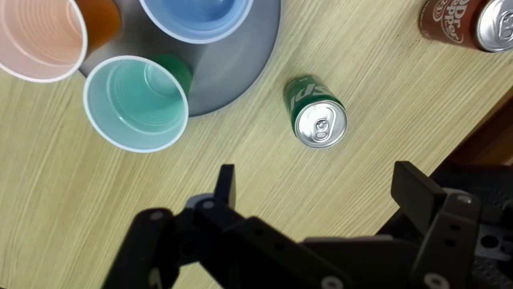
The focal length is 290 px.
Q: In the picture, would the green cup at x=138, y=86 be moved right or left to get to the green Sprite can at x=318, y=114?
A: right
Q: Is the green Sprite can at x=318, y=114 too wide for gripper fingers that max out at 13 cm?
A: no
